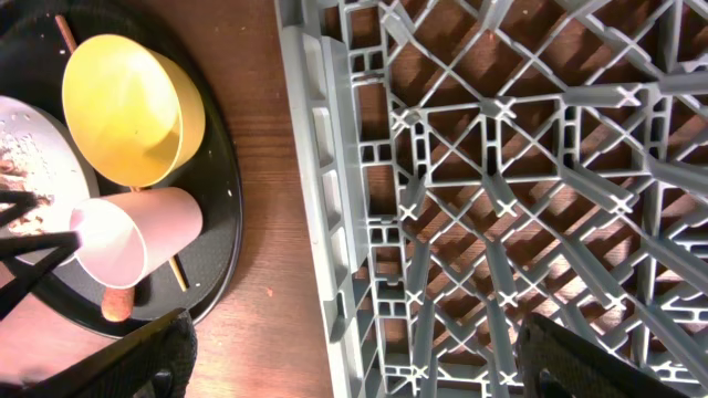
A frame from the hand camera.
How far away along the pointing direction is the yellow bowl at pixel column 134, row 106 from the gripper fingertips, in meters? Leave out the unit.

0.274

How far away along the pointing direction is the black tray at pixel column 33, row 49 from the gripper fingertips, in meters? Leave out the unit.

0.310

